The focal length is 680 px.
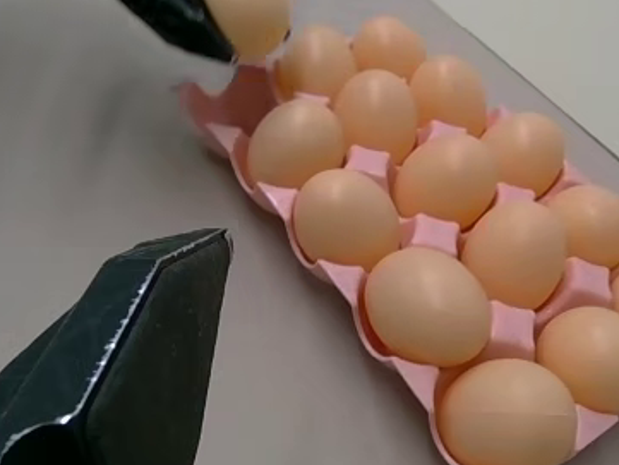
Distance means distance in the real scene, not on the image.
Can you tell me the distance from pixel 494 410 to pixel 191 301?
0.147 m

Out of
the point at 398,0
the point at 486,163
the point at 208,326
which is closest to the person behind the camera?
the point at 208,326

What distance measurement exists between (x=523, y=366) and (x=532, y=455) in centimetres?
2.8

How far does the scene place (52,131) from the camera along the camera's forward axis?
1.068 ft

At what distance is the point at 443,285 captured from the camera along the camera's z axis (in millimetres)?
226

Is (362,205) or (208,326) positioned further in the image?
(362,205)

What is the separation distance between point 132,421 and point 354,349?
0.661ft

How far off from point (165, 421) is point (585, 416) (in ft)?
0.597

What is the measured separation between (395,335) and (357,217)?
1.88 inches

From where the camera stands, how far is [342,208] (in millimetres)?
250

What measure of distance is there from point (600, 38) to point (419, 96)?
0.230 m

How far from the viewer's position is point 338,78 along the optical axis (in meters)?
0.325

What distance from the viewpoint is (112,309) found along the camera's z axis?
70 mm

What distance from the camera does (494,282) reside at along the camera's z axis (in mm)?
246

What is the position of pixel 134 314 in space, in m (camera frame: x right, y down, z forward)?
(-0.017, 0.008, 0.070)

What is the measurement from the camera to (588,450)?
0.790 feet

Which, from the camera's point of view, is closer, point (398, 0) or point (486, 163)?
point (486, 163)

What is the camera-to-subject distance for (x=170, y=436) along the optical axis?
7.8 cm

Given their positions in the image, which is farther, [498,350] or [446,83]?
[446,83]

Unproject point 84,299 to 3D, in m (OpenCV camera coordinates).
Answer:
(-0.022, 0.007, 0.072)

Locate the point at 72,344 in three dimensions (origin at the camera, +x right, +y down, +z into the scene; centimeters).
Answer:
(-2.2, 1.0, 6.6)

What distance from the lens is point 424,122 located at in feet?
1.040

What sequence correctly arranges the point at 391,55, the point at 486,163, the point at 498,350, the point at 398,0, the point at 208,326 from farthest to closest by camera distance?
1. the point at 398,0
2. the point at 391,55
3. the point at 486,163
4. the point at 498,350
5. the point at 208,326
